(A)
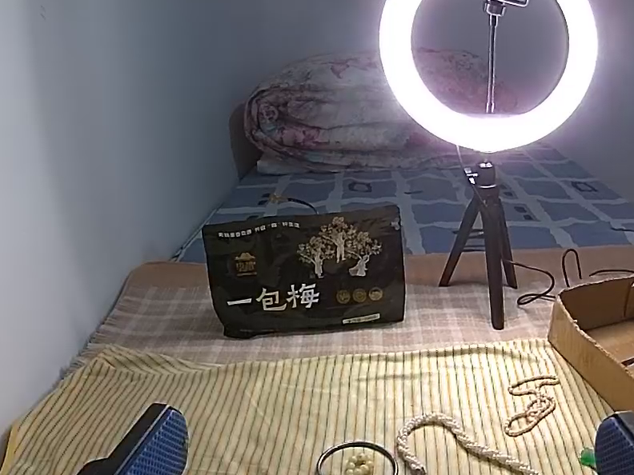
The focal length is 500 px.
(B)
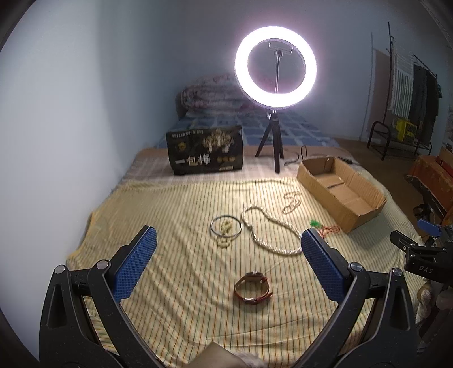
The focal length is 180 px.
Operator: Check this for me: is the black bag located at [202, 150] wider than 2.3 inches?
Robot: Yes
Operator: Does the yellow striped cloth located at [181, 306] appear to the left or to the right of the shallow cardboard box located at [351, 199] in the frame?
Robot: Left
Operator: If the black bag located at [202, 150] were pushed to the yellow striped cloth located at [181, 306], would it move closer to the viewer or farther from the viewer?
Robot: Closer
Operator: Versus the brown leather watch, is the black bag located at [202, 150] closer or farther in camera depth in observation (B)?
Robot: Farther
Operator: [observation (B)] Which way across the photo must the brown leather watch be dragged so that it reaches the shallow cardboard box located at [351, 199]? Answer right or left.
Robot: Right
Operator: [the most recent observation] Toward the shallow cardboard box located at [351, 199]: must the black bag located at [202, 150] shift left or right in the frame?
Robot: Right
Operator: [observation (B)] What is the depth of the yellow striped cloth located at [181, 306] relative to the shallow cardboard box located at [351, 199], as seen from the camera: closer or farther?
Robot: Closer
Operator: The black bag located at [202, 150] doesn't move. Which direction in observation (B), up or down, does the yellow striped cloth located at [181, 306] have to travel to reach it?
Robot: Up
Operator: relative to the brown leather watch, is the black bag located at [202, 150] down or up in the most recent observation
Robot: Up
